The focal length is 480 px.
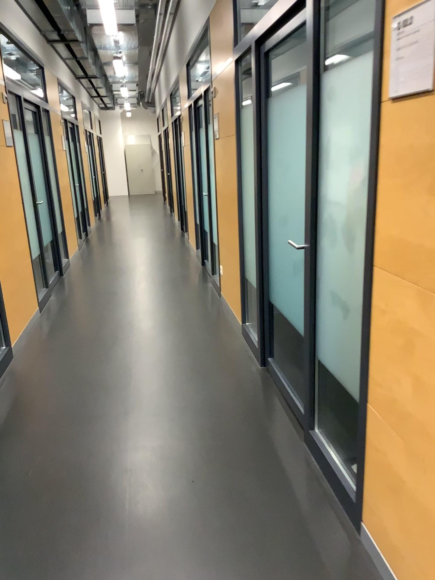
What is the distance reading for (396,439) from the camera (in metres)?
1.49

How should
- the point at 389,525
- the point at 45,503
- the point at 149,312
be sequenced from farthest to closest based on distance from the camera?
1. the point at 149,312
2. the point at 45,503
3. the point at 389,525

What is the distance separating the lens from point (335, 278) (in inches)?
78.2

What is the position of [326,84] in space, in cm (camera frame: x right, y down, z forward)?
(43, -79, 190)

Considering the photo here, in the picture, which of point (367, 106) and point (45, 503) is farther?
point (45, 503)

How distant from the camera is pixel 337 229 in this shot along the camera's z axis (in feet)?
6.35

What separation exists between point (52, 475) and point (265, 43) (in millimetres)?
2538

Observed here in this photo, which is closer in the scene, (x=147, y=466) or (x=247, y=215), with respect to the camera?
(x=147, y=466)

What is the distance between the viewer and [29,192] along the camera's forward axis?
465cm

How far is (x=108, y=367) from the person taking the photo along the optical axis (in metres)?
3.41

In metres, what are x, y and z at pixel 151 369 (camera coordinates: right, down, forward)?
(-0.45, 0.60, 3.35)

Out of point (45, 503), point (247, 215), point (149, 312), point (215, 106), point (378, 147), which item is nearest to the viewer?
point (378, 147)

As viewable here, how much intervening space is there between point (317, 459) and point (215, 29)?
3.34 meters

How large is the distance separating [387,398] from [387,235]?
517mm

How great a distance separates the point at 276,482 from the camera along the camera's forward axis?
2.16 meters

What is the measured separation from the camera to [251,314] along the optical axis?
3.45 meters

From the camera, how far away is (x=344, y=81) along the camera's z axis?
1.73 meters

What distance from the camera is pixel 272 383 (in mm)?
3119

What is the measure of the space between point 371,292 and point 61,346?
9.42 feet

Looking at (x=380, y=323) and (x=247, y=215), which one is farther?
(x=247, y=215)

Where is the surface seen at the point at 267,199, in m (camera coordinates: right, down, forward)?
(0.33, -0.55, 3.12)

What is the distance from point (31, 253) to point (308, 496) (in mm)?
3575

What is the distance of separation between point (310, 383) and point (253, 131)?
157 cm
